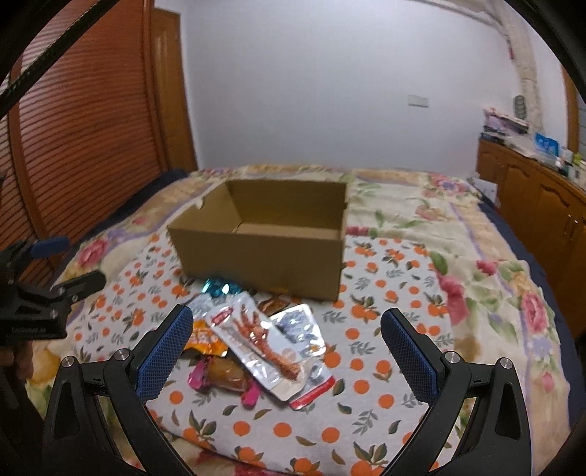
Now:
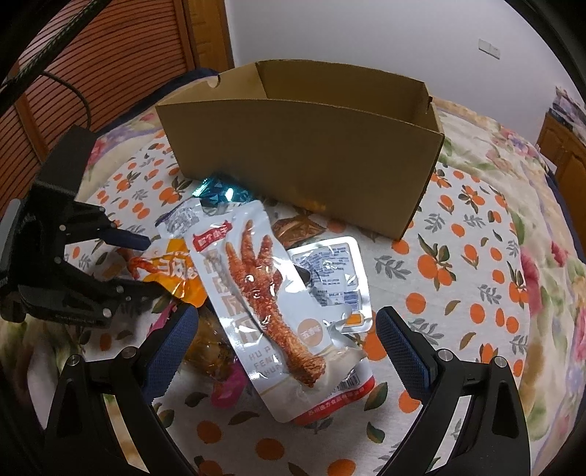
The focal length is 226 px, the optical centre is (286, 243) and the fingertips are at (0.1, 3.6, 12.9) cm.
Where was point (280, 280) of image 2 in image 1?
[267, 332]
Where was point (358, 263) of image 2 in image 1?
[311, 318]
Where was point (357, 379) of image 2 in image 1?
[322, 377]
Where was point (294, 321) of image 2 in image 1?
[279, 350]
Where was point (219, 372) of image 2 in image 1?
[243, 385]
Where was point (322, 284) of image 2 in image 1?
[291, 332]
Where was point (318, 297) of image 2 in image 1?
[291, 339]
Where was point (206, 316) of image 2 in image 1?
[230, 358]
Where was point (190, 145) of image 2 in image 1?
[195, 257]
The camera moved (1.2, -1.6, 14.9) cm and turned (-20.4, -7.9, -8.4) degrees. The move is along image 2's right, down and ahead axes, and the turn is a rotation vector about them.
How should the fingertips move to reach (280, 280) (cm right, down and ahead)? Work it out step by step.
In image 1: (267, 332)
Lens distortion: too large to triangulate
Depth ~ 16.1 cm
Right of the camera = (x - centre x) * depth / focal length = (280 - 286) * 16.1 / 226 = -0.4 cm
Down from the camera = (y - centre y) * depth / focal length = (280 - 243) * 16.1 / 226 = 2.6 cm
Offset = (right, down, depth) - fingertips = (-0.4, 2.6, 16.1) - (0.1, 3.6, 12.9) = (-0.5, -1.0, 3.2) cm
Between the fingers? no
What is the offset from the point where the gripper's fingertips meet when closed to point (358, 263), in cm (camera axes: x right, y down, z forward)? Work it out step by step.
In image 1: (311, 318)
Lens distortion: too large to triangulate
Depth ~ 19.1 cm
Right of the camera ~ 6.3 cm
Down from the camera ~ 1.8 cm
Offset = (right, down, depth) - fingertips = (6.3, 1.8, 19.1) - (0.1, 3.6, 12.9) = (6.2, -1.8, 6.2) cm
Between the fingers? no
